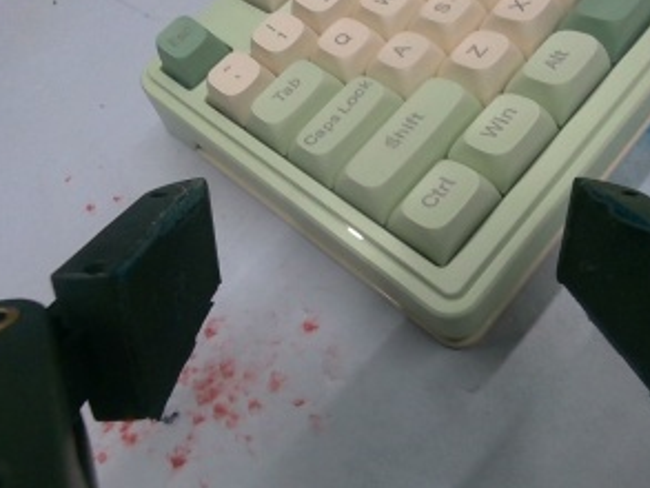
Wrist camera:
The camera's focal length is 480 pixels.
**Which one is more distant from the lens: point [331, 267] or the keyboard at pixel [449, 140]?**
It would be point [331, 267].

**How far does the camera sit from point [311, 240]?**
Point [311, 240] sits about 15.0 cm away.

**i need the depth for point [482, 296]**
Roughly 10.5 cm from the viewpoint.

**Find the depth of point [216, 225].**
It's about 16.8 cm away.

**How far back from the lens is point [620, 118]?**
11.1 cm from the camera.

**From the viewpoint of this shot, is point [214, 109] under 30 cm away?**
Yep.

